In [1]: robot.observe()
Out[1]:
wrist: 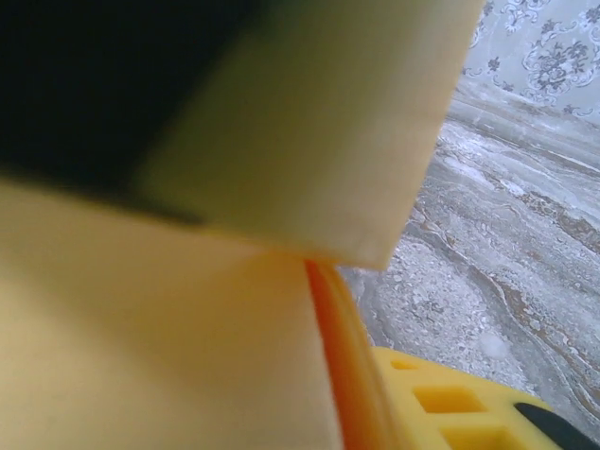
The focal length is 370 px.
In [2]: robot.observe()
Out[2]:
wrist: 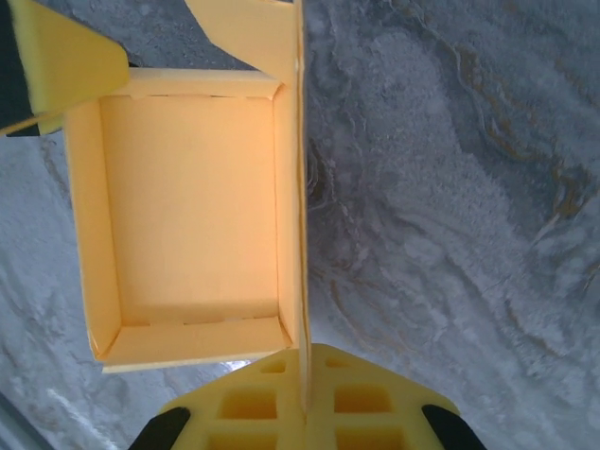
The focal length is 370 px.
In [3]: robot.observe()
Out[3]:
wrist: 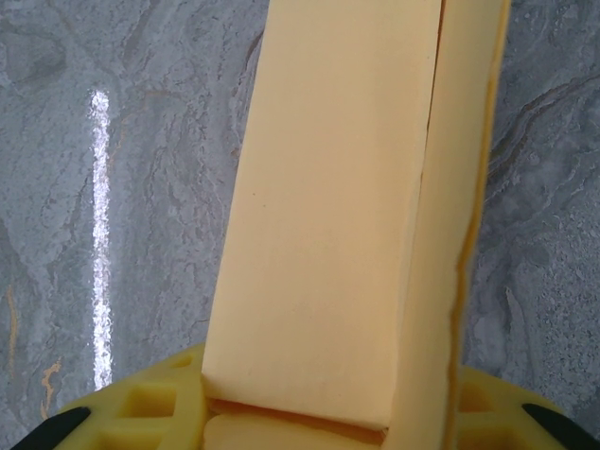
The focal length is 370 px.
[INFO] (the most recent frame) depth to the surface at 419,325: 0.067 m
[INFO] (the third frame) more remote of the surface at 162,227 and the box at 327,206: the surface at 162,227
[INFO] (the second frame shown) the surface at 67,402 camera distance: 0.306 m
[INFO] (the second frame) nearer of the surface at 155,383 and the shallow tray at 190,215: the shallow tray at 190,215
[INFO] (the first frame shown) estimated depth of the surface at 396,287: 0.169 m
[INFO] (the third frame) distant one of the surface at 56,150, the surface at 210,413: the surface at 56,150
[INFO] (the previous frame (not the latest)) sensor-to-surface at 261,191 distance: 0.207 m
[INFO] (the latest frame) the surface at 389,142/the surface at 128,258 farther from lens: the surface at 128,258
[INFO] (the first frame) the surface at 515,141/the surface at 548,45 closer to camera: the surface at 515,141
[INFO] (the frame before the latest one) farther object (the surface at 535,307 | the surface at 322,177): the surface at 322,177
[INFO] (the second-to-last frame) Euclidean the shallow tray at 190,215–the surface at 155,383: 0.156 m
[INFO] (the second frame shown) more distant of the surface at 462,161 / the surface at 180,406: the surface at 462,161
